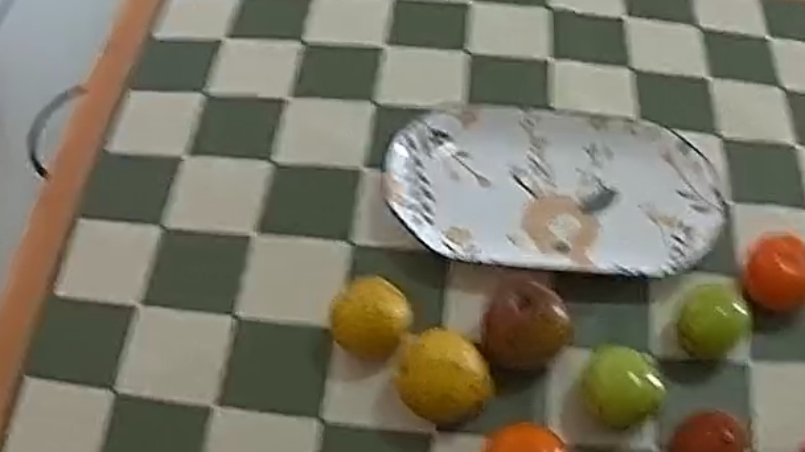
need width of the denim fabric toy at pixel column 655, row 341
This image doesn't seem to have a denim fabric toy in it.
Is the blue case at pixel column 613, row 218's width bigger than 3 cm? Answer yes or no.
This image doesn't seem to have a blue case in it.
